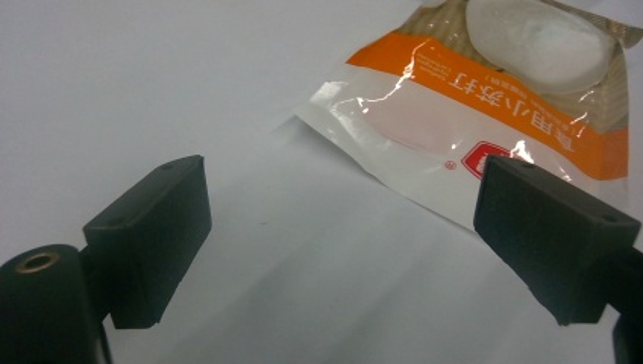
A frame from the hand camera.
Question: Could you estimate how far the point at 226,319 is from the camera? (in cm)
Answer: 11.4 centimeters

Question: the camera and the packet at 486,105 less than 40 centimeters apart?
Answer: yes

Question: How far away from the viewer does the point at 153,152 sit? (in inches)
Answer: 6.0 inches

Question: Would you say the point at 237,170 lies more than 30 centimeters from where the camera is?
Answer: no

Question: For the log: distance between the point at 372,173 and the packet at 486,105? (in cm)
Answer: 7.1 centimeters

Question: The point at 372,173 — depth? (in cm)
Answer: 15.5 centimeters

